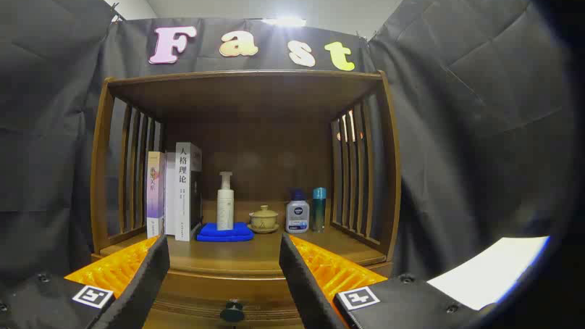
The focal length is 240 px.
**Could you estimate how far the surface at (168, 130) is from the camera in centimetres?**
About 67.1 centimeters.

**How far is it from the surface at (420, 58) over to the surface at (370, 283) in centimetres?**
About 146.1 centimeters.

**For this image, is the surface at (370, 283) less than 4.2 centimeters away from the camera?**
No.

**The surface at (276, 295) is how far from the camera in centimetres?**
About 33.8 centimeters.

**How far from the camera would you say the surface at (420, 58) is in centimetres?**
About 111.1 centimeters.

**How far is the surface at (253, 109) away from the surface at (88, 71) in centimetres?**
About 103.1 centimeters.

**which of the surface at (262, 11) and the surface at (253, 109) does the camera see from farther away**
The surface at (262, 11).

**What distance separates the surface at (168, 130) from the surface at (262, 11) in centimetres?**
About 264.7 centimeters.

